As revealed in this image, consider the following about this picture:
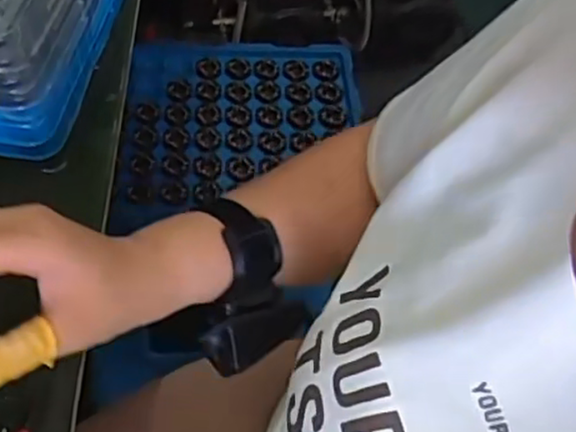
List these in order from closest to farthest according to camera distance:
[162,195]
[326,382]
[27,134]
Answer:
1. [326,382]
2. [27,134]
3. [162,195]

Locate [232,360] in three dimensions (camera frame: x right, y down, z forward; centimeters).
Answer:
(-3.4, 8.1, 39.4)

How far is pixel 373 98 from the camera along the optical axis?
1.10 m

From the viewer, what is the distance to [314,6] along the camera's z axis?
3.090 ft

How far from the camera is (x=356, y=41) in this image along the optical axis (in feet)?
3.41

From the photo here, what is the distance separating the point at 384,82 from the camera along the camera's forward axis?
109.1 centimetres

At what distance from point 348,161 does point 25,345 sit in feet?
0.80

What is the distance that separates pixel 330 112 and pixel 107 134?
411 millimetres

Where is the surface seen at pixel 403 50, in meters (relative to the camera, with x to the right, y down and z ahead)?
(0.175, -0.258, 1.040)

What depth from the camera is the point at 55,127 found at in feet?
1.33

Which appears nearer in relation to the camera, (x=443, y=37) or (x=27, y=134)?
(x=27, y=134)

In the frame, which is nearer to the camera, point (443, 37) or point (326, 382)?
point (326, 382)

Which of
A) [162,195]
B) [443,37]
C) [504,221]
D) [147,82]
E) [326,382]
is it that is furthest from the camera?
[443,37]

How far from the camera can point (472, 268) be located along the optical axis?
0.28 metres

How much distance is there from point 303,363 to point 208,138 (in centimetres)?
48.2

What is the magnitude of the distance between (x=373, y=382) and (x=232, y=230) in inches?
5.20

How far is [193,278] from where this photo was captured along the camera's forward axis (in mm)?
381

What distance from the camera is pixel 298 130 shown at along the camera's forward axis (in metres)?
0.81

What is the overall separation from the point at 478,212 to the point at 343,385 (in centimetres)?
9.5

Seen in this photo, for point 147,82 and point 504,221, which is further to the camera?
point 147,82

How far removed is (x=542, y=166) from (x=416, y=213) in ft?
0.22

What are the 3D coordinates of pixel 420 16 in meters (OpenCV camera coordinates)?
(0.193, -0.297, 0.990)

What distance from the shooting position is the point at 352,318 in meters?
0.32
